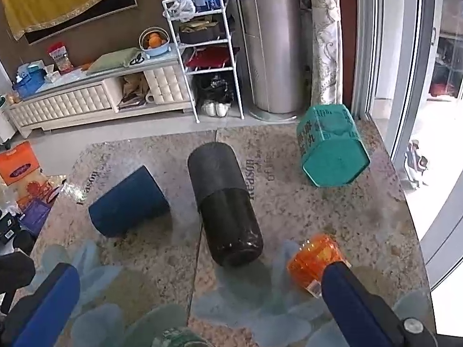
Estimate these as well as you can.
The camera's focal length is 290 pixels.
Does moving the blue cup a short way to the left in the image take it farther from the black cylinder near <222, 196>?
yes
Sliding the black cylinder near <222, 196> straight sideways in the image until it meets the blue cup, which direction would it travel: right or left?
left
